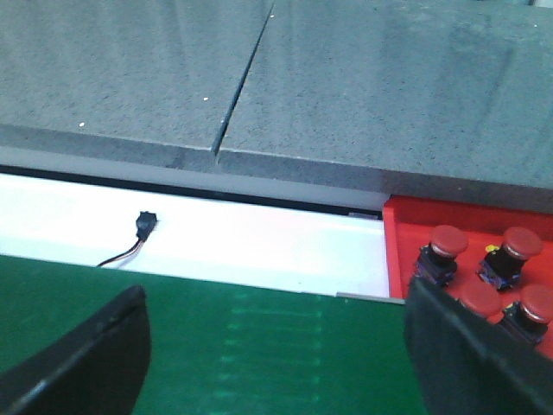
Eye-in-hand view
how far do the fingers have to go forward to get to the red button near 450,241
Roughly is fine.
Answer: 29 centimetres
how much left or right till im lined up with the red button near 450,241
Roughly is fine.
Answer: 18 centimetres right
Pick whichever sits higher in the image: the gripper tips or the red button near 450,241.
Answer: the red button near 450,241
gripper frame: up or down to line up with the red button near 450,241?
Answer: down
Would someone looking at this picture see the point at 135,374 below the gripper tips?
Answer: yes
